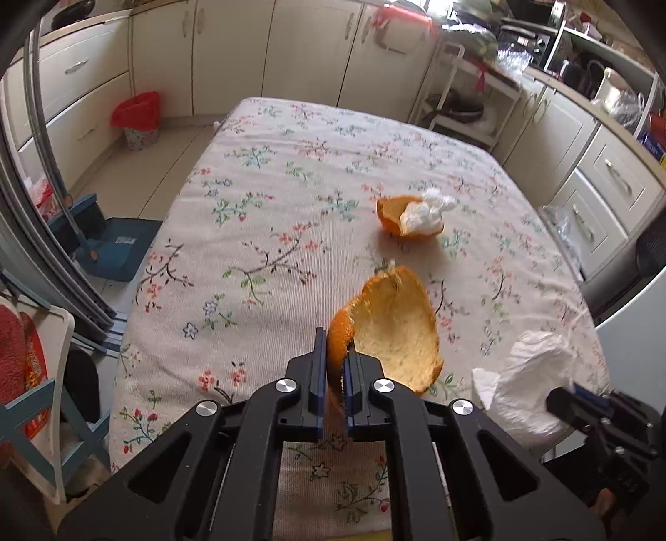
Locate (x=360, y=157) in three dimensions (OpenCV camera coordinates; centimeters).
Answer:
(3.5, -13.4, 28.1)

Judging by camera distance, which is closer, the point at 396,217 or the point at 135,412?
the point at 135,412

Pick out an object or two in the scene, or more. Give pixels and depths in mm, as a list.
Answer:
- large orange peel [400,333]: 133 mm
- floral table [265,216]: 194 mm
- red-lined bin [137,112]: 730 mm

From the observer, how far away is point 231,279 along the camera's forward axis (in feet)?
0.506

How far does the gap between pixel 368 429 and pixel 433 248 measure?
0.181 m

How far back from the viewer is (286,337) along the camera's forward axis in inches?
5.52

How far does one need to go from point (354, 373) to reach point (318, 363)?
13 millimetres

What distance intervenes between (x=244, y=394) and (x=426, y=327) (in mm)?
107

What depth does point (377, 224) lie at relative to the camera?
0.710 ft

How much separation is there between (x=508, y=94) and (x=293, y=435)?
4.162ft

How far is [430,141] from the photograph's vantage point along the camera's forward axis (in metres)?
0.374

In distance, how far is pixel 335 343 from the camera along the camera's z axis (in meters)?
0.106

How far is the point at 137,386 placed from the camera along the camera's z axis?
0.098m

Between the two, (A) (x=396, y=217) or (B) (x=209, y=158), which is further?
(B) (x=209, y=158)

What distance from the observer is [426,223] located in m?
0.195

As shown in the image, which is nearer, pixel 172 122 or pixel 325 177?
pixel 325 177

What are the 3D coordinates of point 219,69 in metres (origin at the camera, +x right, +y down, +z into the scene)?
(-0.517, -0.937, 0.831)

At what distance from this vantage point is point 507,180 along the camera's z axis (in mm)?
369
